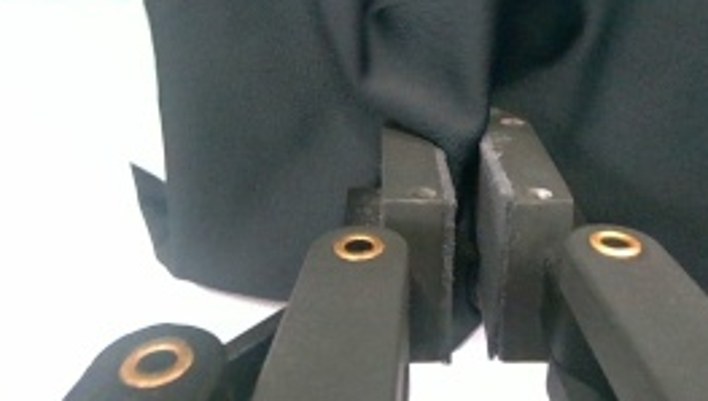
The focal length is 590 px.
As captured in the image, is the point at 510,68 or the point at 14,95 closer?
the point at 510,68

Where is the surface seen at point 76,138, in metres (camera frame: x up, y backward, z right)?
(0.021, -0.204, -0.092)

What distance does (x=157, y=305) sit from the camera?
17.5 cm

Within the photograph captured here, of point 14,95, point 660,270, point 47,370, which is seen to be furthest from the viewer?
point 14,95

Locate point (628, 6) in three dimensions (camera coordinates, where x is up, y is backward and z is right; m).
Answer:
(0.039, -0.111, 0.055)

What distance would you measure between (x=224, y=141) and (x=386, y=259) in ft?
0.258

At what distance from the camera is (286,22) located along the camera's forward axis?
0.125m

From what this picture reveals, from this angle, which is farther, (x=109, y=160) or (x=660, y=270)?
(x=109, y=160)

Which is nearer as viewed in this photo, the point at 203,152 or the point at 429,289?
the point at 429,289

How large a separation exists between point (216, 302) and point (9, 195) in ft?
0.303

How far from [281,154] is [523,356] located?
0.074 meters

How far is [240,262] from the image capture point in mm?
153

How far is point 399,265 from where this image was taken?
7.2cm

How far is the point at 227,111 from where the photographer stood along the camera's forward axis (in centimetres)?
13.7

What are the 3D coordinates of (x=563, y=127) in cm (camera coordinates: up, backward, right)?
(1.5, -11.9, 4.4)

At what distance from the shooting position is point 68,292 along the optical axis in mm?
187

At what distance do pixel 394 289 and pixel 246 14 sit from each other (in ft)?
0.273

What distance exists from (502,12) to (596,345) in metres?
0.071

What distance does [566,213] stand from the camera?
0.080m

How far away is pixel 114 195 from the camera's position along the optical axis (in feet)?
0.629

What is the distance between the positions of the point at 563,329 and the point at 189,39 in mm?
102

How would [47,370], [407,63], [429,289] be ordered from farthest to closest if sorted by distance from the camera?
[47,370], [407,63], [429,289]

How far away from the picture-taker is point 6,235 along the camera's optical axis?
203 millimetres
